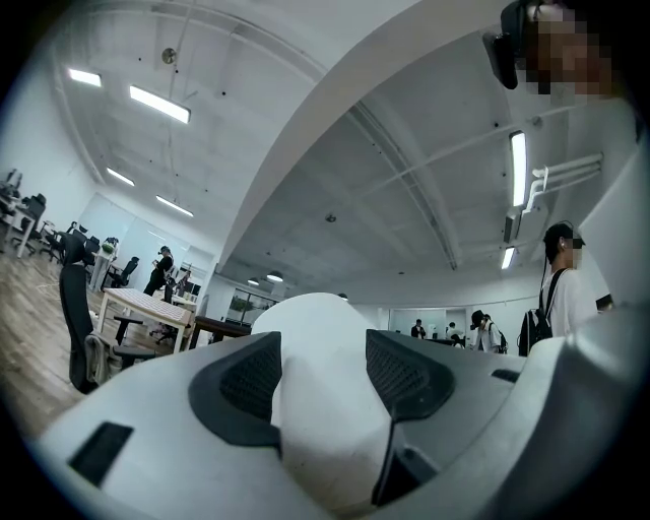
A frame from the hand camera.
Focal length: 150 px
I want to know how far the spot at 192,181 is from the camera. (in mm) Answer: 3292 millimetres
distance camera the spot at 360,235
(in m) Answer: 4.153 metres
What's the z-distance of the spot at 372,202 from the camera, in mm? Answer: 3076 millimetres
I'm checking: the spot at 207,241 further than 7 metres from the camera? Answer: No
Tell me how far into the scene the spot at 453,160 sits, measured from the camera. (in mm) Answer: 1742 millimetres
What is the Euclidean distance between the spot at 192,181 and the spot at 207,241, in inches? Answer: 90.4 inches
